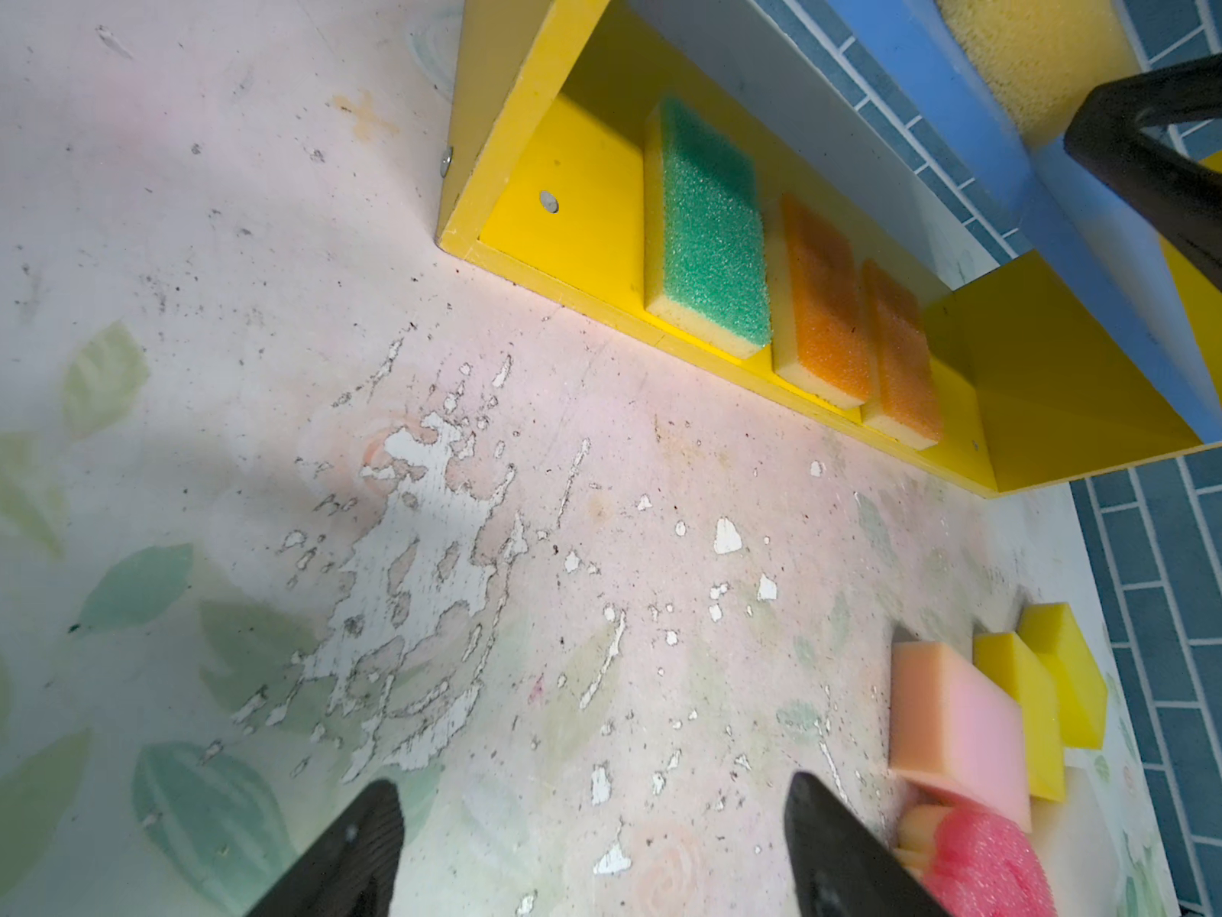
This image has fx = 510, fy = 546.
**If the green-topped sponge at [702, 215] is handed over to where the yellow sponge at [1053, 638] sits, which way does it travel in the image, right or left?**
Right

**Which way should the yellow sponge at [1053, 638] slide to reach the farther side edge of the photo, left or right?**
Left

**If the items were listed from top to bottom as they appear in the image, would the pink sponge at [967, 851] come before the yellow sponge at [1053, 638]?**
No

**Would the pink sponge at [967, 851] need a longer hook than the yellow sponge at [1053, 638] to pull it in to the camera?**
No

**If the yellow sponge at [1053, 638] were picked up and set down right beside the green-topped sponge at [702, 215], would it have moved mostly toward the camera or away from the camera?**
Toward the camera

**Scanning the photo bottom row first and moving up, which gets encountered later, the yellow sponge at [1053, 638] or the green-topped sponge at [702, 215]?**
The green-topped sponge

